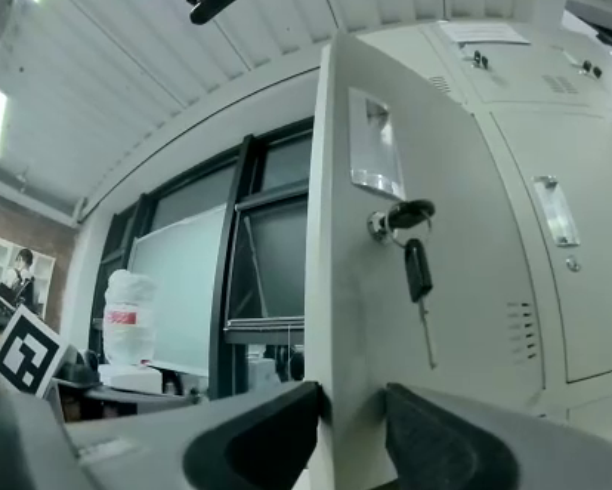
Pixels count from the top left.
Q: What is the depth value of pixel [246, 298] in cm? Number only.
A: 145.0
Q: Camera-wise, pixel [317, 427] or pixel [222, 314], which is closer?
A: pixel [317, 427]
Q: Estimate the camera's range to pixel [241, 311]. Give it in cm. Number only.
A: 139.1
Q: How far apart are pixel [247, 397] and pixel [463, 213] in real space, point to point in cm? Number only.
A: 19.4
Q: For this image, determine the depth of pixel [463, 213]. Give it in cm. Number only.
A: 15.5
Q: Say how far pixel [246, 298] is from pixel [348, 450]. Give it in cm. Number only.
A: 144.5
